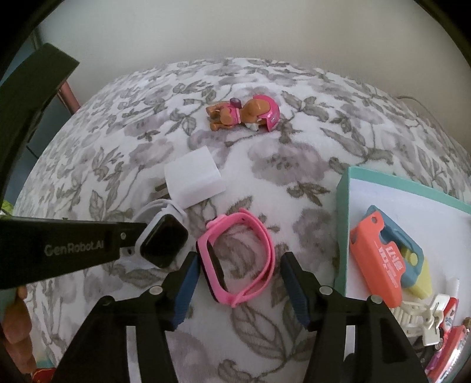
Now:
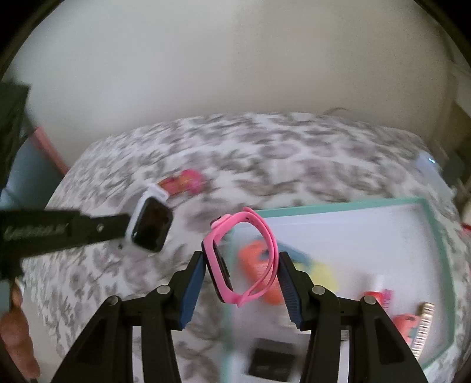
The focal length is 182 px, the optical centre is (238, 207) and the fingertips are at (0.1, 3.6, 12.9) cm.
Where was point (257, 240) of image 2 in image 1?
[377, 210]
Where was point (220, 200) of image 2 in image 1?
[304, 146]
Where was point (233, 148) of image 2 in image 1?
[310, 94]
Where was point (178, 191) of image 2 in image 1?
[239, 123]
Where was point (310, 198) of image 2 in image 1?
[406, 177]
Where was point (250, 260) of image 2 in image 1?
[373, 239]
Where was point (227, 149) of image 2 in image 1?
[303, 94]
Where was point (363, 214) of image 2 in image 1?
[447, 210]
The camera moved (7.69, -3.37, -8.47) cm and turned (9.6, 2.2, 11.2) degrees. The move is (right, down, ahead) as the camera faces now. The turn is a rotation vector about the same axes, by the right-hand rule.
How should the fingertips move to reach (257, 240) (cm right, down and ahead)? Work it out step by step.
In image 1: (377, 210)
Lens distortion: too large to triangulate
Depth ≈ 19.3 cm
Right of the camera = (x - centre x) * depth / focal length = (257 - 238) * 19.3 / 182 = 2.0 cm
Down from the camera = (y - centre y) * depth / focal length = (240 - 207) * 19.3 / 182 = 3.5 cm
Offset = (right, down, depth) - fingertips = (2.0, 3.5, 19.3) - (0.1, 3.6, 12.9) = (1.9, -0.1, 6.4) cm
Would the fingertips close on that exact spot? no
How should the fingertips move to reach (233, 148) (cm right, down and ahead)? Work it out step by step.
In image 1: (310, 94)
Lens distortion: too large to triangulate
Depth ≈ 33.0 cm
Right of the camera ≈ -0.9 cm
Down from the camera ≈ -11.2 cm
Offset = (right, down, depth) - fingertips = (-0.9, -11.2, 33.0) - (0.1, 3.6, 12.9) = (-1.0, -14.8, 20.1) cm
Would the fingertips close on that exact spot? no
